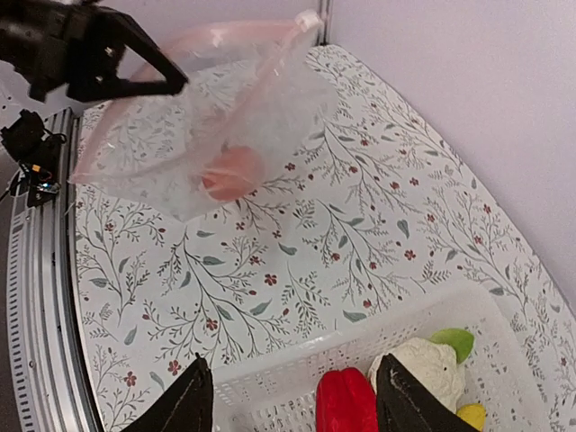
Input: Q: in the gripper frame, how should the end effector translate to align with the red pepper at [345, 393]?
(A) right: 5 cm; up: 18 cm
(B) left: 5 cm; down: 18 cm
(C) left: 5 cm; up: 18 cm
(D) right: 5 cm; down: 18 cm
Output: D
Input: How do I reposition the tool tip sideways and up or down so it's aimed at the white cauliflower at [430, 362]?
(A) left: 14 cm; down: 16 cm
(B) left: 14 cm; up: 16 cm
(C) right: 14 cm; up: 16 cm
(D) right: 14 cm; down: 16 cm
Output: D
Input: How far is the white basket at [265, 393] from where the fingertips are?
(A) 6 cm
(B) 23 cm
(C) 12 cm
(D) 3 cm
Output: B
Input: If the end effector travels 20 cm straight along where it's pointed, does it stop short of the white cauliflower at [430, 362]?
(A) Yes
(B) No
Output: B
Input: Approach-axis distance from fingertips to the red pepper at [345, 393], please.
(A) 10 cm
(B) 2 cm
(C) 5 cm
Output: A
